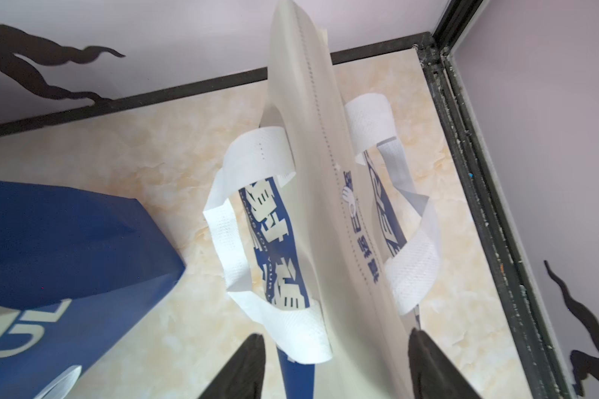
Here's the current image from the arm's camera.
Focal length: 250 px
(1) Are my finger tips less than 50cm off from the bag at (82, 264)? (Y/N)
Solution: Y.
